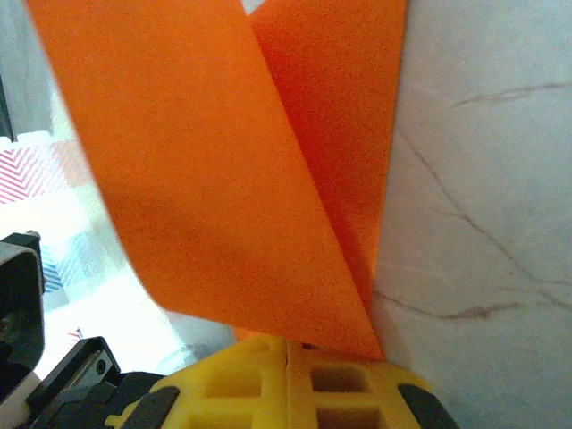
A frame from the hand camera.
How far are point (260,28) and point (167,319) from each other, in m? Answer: 0.151 metres.
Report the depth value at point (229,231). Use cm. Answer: 6.3 centimetres.
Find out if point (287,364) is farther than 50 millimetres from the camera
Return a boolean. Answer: True
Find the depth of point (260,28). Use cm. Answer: 6.5 centimetres.
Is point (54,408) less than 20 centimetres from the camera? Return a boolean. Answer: True
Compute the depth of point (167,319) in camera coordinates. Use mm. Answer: 176 millimetres.
